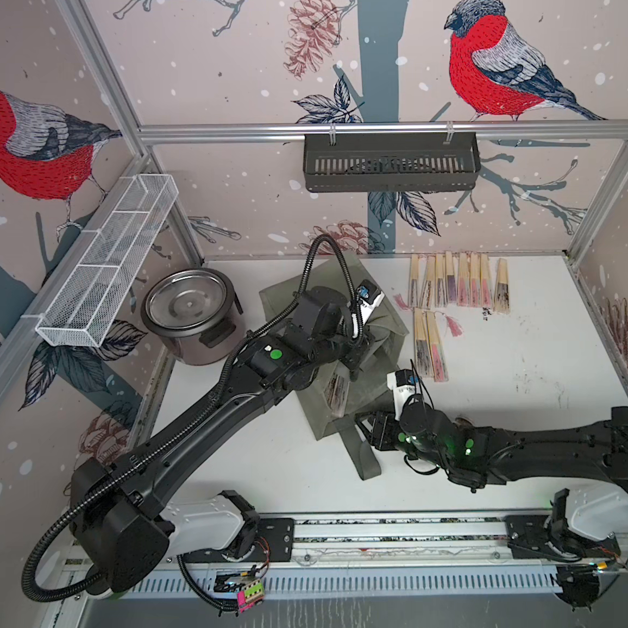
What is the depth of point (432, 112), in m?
0.946
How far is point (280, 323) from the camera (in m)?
0.576
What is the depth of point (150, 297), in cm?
91.2
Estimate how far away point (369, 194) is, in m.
1.126
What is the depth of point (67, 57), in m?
0.771
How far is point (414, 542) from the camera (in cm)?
75.7
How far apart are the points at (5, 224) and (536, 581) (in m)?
1.084
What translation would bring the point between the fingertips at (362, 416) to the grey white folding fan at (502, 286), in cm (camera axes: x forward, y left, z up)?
34.8, -40.6, 26.8
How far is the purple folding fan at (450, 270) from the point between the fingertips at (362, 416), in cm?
56.5
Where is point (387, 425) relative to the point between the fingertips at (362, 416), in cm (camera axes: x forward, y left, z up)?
-9.8, -4.6, 1.7
